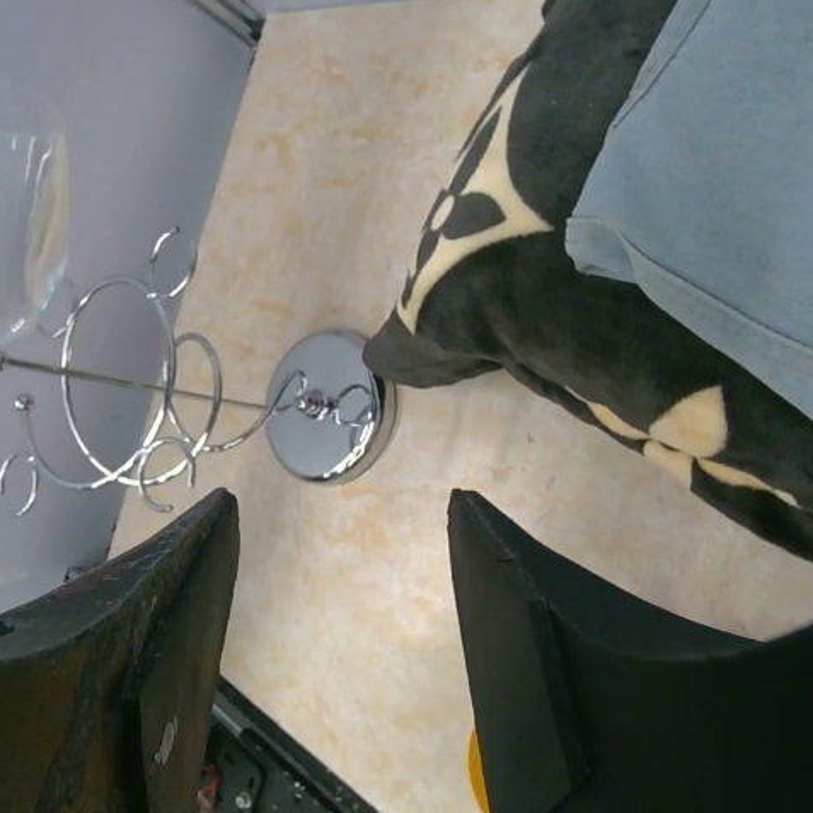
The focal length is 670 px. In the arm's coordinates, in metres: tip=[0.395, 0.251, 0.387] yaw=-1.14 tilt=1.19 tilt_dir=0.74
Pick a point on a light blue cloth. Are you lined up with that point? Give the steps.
Light blue cloth: pixel (747, 190)
Going straight down, the gripper lands at: (679, 538)
Error right in the picture ~ 0.076 m
Error up in the picture ~ 0.116 m
Picture right, in the arm's axes = (cos(yaw), sin(yaw)) = (cos(-1.14), sin(-1.14)) = (0.418, -0.909)
Picture up, in the arm's axes = (-sin(yaw), cos(yaw)) = (0.909, 0.418)
Move = error right * picture right + error up * picture up = 0.076 * (0.418, -0.909) + 0.116 * (0.909, 0.418) = (0.137, -0.021) m
Goal = tip + move = (0.395, 0.251) + (0.137, -0.021) = (0.532, 0.230) m
Length of the move = sqrt(0.137**2 + (-0.021)**2) = 0.139 m
Lined up (within 0.02 m)? 0.139 >= 0.02, so no
